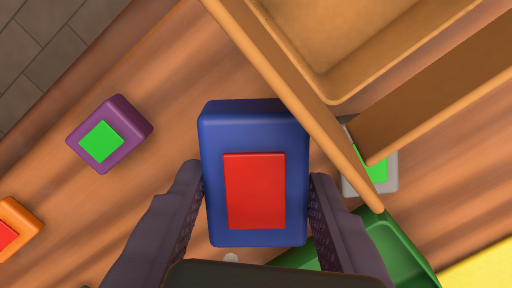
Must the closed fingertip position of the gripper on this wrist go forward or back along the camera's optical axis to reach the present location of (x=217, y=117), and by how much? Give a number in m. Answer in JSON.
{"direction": "back", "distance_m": 0.031}

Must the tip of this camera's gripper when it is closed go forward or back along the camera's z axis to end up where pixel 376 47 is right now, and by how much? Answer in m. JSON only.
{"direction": "forward", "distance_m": 0.057}

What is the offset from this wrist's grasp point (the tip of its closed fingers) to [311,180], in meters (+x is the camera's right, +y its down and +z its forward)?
(0.025, -0.002, -0.009)

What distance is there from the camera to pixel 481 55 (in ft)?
0.455

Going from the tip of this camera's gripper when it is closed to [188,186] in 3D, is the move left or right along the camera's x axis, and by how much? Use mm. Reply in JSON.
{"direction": "left", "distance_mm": 27}

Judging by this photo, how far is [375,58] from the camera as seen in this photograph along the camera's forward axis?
209 millimetres

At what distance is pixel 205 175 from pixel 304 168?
4.2cm

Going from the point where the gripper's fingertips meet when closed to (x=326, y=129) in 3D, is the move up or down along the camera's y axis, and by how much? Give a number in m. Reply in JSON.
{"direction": "up", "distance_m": 0.023}

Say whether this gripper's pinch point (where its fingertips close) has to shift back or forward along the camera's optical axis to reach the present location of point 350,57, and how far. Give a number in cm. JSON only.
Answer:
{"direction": "forward", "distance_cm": 8.1}

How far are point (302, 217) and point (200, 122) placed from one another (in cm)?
6.1

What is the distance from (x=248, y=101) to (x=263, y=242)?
0.212 ft

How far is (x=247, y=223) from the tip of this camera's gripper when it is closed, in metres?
0.025

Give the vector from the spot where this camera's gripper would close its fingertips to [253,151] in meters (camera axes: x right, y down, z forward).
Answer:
(-0.001, -0.015, -0.027)

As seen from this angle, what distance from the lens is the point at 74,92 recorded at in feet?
1.168

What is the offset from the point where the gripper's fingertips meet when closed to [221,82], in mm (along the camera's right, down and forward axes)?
(-28, -68, 113)

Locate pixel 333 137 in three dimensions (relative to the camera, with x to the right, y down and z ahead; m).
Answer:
(0.023, -0.002, 0.103)

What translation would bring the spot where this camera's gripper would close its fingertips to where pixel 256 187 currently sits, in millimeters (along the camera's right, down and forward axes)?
(0, 0, -26)

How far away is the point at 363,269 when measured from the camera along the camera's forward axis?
0.100 m

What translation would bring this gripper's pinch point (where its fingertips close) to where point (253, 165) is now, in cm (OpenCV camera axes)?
(-0.1, -1.0, -2.9)

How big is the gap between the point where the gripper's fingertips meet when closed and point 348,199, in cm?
17.3
